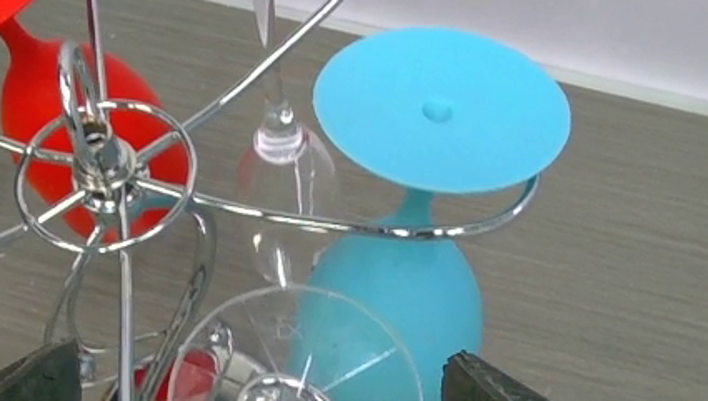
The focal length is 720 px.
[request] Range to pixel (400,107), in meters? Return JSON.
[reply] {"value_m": 0.224}
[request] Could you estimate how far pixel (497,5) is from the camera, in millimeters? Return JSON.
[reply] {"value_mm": 699}
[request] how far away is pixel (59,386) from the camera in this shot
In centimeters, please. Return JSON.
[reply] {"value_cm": 12.6}
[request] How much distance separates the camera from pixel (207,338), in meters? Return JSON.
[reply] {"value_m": 0.172}
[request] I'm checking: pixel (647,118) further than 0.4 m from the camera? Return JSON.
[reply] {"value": true}
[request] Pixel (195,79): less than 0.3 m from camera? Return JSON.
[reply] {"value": false}
